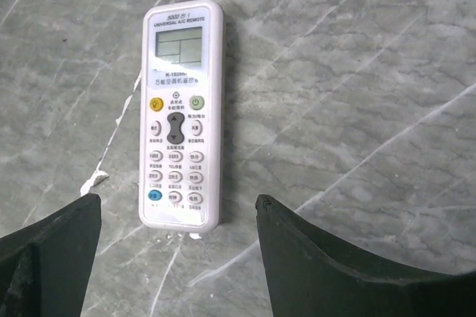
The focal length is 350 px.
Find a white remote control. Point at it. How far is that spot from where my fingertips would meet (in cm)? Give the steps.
Where the fingertips would meet: pixel (176, 201), depth ≈ 14.9 cm
White remote control: pixel (182, 42), depth ≈ 19.8 cm
Ahead = object depth − fingertip depth = 19.8 − 14.9 = 4.9 cm
Right of the fingertips ≈ 0.1 cm
Down from the fingertips ≈ -8.4 cm
Straight-line distance = √(ahead² + right² + down²) = √(4.9² + 0.1² + (-8.4)²) = 9.7 cm
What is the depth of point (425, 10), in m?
0.172
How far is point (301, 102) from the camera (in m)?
0.194
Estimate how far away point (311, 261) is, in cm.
7.9
